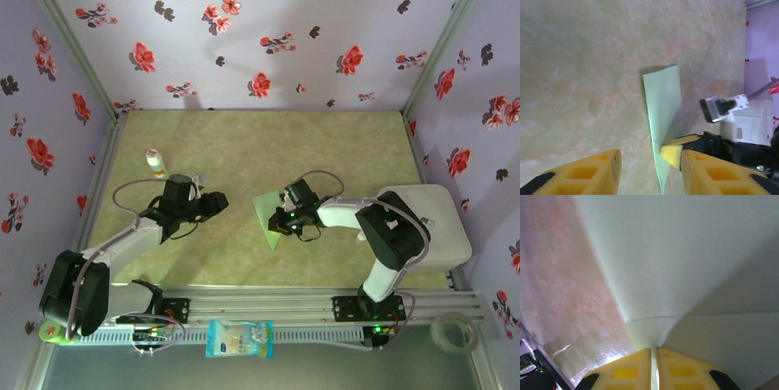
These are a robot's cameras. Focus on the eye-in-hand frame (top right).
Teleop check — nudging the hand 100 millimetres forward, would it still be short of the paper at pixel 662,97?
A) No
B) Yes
B) Yes
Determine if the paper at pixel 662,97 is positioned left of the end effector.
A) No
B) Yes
A) No
